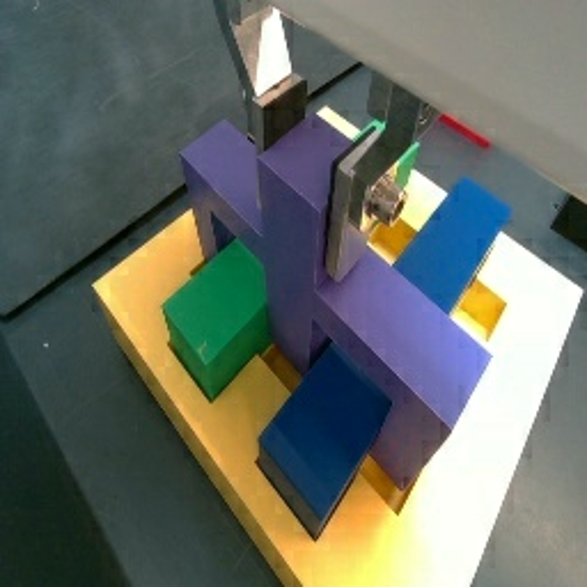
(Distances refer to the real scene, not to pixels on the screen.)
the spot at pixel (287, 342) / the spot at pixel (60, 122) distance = 23.2 cm.
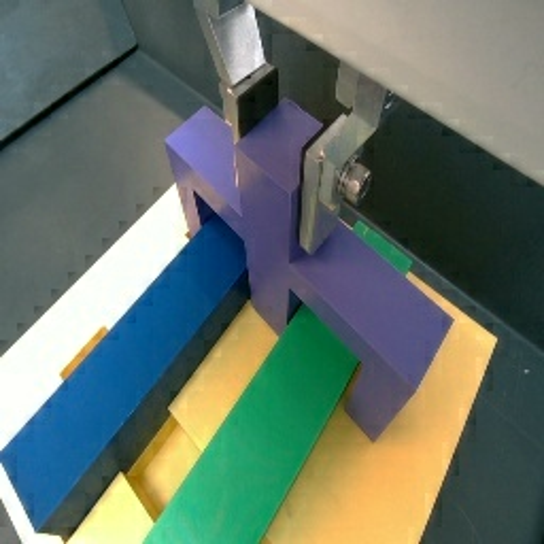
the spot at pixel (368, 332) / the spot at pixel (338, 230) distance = 4.1 cm.
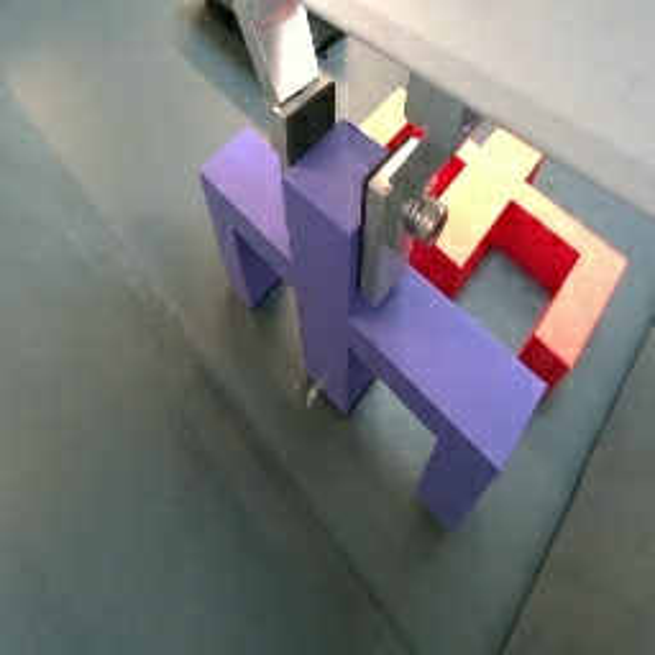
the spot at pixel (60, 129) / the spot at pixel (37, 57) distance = 7.7 cm.
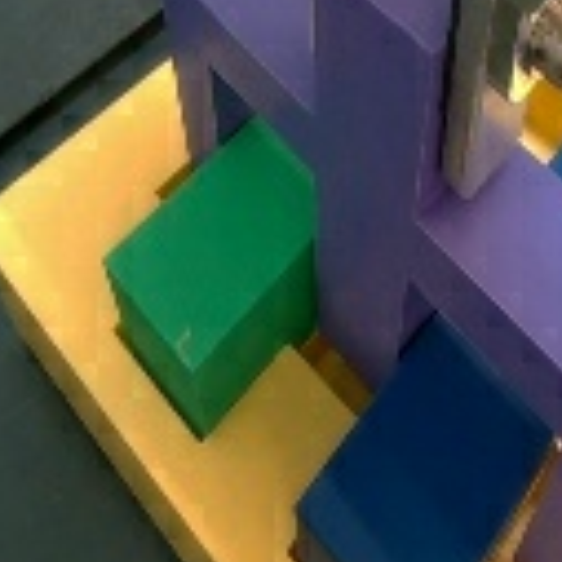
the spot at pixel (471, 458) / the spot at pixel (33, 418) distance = 16.8 cm.
